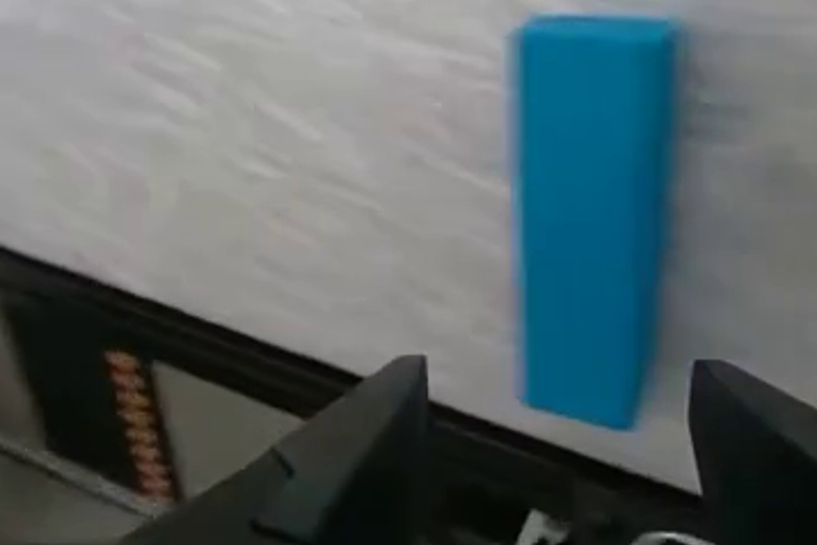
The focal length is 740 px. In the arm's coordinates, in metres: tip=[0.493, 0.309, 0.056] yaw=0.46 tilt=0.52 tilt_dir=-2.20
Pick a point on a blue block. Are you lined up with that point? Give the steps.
Blue block: pixel (596, 211)
Going straight down, the gripper lands at: (638, 276)
Error right in the picture ~ -0.009 m
Error up in the picture ~ 0.012 m
Picture right, in the arm's axes = (cos(yaw), sin(yaw)) = (cos(0.46), sin(0.46)) = (0.896, 0.444)
Picture up, in the arm's axes = (-sin(yaw), cos(yaw)) = (-0.444, 0.896)
Move = error right * picture right + error up * picture up = -0.009 * (0.896, 0.444) + 0.012 * (-0.444, 0.896) = (-0.013, 0.007) m
Target = tip + move = (0.493, 0.309) + (-0.013, 0.007) = (0.480, 0.316) m
Distance to move = sqrt((-0.013)**2 + 0.007**2) = 0.015 m
Lined up (within 0.02 m)? 0.015 < 0.02, so yes
